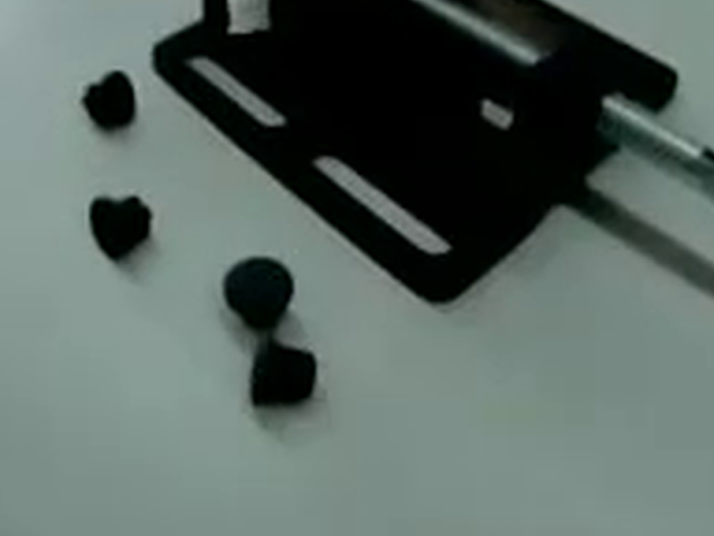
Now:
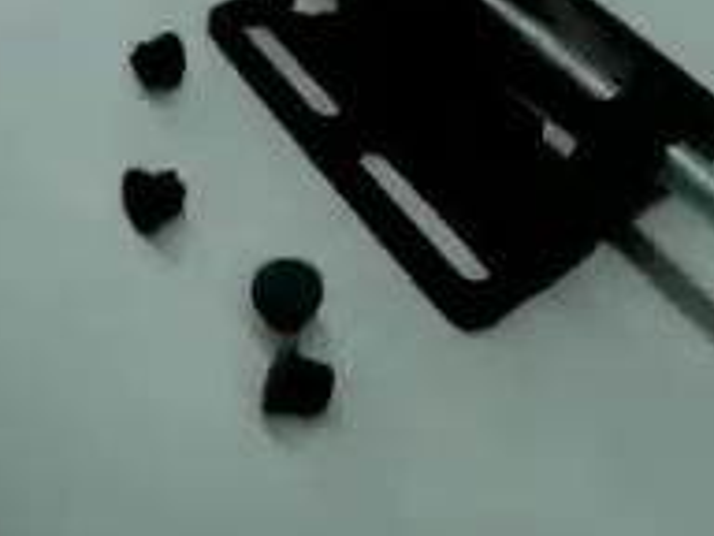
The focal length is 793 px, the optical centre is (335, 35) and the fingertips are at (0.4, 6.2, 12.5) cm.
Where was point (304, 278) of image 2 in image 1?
[274, 275]
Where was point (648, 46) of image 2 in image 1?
[575, 19]
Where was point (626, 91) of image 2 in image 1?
[554, 55]
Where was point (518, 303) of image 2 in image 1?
[484, 272]
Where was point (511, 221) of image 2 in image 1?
[464, 197]
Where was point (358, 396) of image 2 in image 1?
[340, 378]
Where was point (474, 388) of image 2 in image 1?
[450, 358]
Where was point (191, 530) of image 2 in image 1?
[194, 527]
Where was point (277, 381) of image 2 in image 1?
[262, 373]
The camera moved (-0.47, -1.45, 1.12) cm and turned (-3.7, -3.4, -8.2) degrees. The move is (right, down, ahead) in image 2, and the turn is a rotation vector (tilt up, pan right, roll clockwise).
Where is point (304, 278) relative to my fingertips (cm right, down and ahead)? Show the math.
Match in image 1: (274, 275)
Lens distortion: small
With the camera's turn undone = (274, 275) rotated by (3.7, 3.4, 8.2) degrees = (292, 212)
Disparity in y = 212 - 278 = -66 px
Pixels from centre = 212 - 35 = 177 px
Depth = (focal length * move down - pixels from centre * move ahead) / disparity = (793 * (-1.45) - 177 * 1.12) / (-66) = (-1149.85 - 198.24) / (-66) = -1348.09 / (-66) = 20.4 cm
Right of the camera ~ -0.8 cm
Down from the camera ~ 6.5 cm
Offset = (right, down, depth) - fingertips = (-0.8, 6.5, 20.4) - (0.4, 6.2, 12.5) = (-1.2, 0.3, 7.9) cm
Between the fingers? no
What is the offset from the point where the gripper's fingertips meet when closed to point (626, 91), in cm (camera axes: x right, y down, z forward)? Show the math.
Match in image 1: (554, 55)
Lens distortion: significant, but it mostly cancels in the depth
With the camera's turn undone = (554, 55) rotated by (3.7, 3.4, 8.2) degrees = (604, 39)
Disparity in y = 39 - 91 = -52 px
Pixels from centre = 39 - 35 = 4 px
Depth = (focal length * move down - pixels from centre * move ahead) / disparity = (793 * (-1.45) - 4 * 1.12) / (-52) = (-1149.85 - 4.48) / (-52) = -1154.33 / (-52) = 22.2 cm
Right of the camera ~ 8.5 cm
Down from the camera ~ 1.6 cm
Offset = (right, down, depth) - fingertips = (8.5, 1.6, 22.2) - (0.4, 6.2, 12.5) = (8.1, -4.6, 9.7) cm
Between the fingers? no
